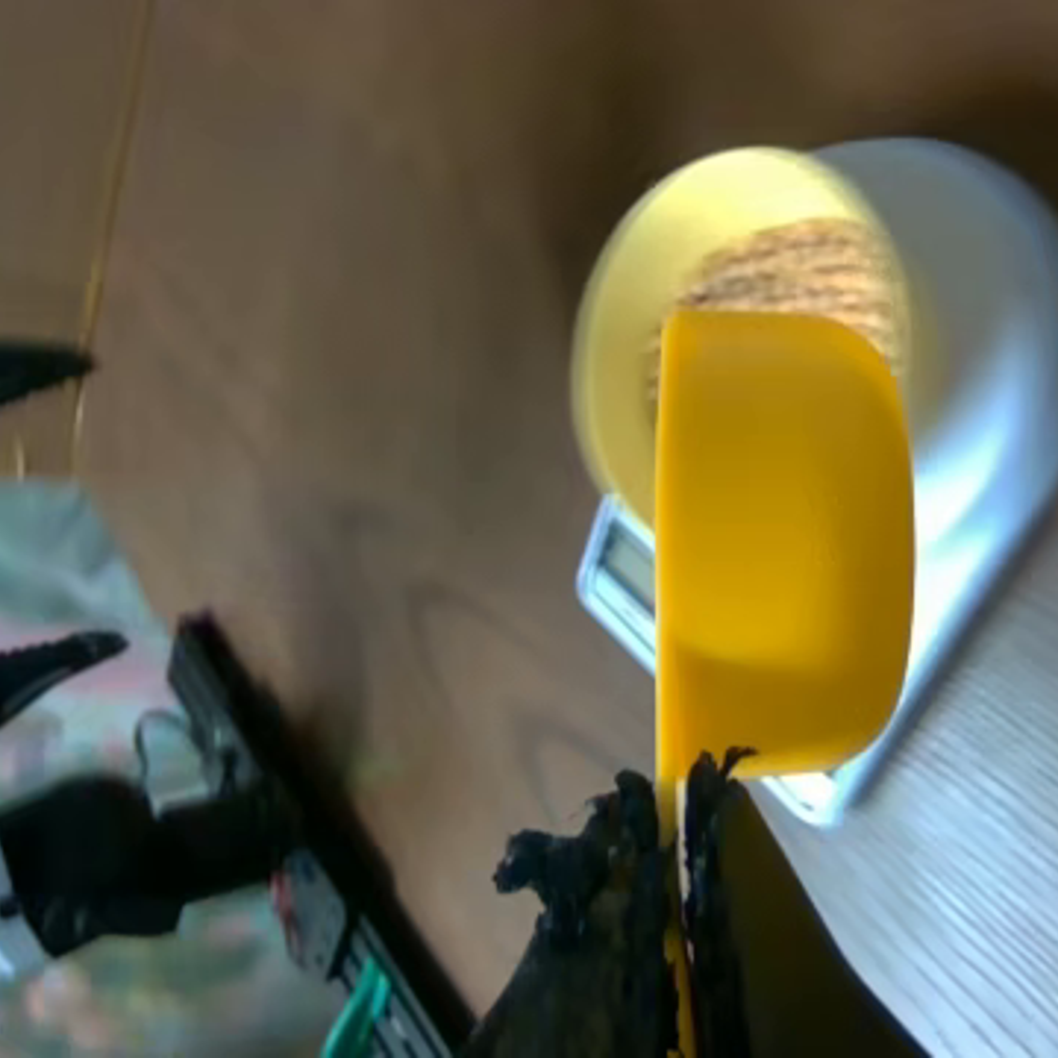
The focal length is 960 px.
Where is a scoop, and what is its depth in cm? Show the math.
Position in the image: (783, 439)
Endpoints: (784, 315), (784, 771)
Apparent size = 771 − 315 = 456 px
Actual size ≈ 5.5 cm
Depth = focal length × actual size / apparent size = 960 × 5.5 / 456 = 11.6 cm
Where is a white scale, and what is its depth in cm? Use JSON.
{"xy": [997, 395], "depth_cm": 26.6}
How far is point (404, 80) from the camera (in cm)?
53.7
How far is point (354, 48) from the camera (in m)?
0.573
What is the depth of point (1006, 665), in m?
0.305
